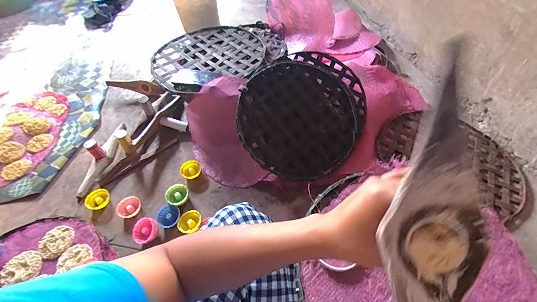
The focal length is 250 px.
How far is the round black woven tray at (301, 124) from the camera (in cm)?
72.8
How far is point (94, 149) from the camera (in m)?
0.778
